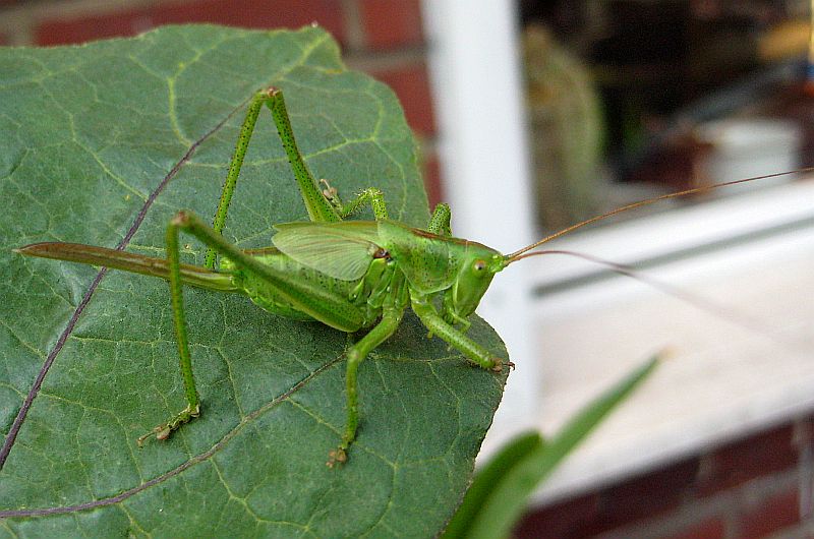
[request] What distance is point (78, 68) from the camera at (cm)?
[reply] 10.5 centimeters.
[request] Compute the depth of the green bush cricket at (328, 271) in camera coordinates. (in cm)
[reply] 12.8 centimeters.
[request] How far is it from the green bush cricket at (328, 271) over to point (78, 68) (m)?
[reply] 0.036 meters.
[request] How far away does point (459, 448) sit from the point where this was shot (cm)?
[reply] 9.5 centimeters.
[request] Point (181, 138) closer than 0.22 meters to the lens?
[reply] Yes.
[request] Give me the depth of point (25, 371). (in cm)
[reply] 9.1 centimeters.
